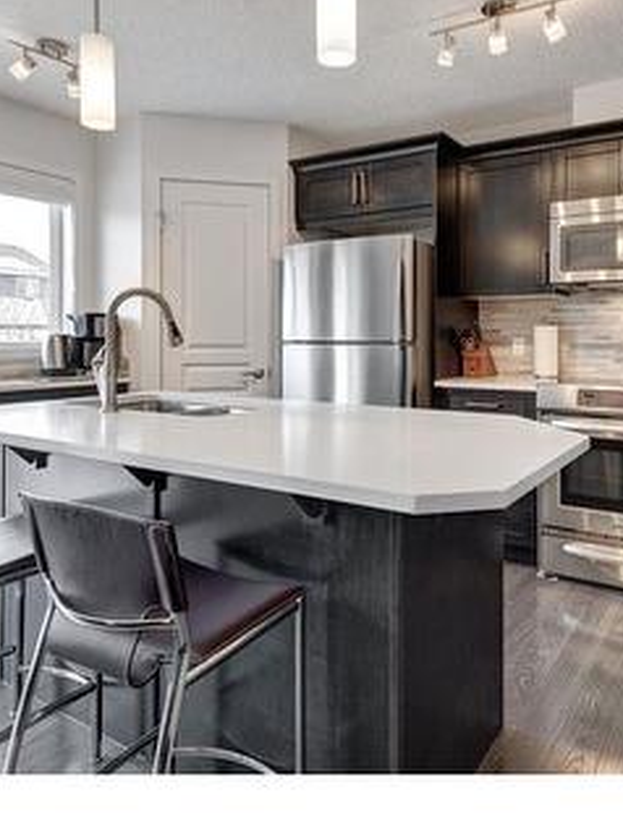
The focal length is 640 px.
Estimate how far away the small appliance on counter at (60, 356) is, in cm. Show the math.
Opposite edges: (58, 332), (58, 375)
Physical size: about 23.7 cm
Size in the image = 375 - 332 = 43 px
Depth = focal length * physical size / size in the image = 640 * 23.7 / 43 = 352.7 cm
